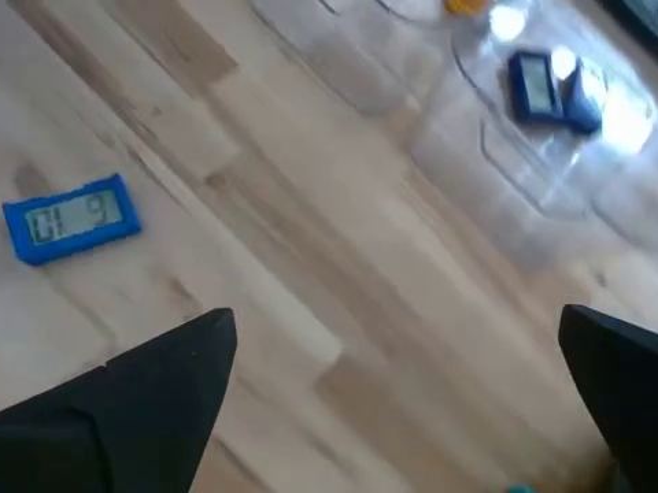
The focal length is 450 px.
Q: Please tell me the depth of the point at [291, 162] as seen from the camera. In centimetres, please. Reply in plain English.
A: Depth: 31 centimeters.
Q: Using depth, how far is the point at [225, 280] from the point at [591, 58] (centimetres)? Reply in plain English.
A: I get 39 centimeters.
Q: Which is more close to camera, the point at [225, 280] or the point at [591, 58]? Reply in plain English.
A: The point at [225, 280], it seems.
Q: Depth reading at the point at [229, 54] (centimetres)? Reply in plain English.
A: That's 33 centimeters.
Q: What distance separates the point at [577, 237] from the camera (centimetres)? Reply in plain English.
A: 35 centimeters from the camera.
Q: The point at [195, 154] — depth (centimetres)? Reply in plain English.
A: 30 centimeters from the camera.
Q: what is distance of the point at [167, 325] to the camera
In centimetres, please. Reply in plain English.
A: Depth: 27 centimeters.
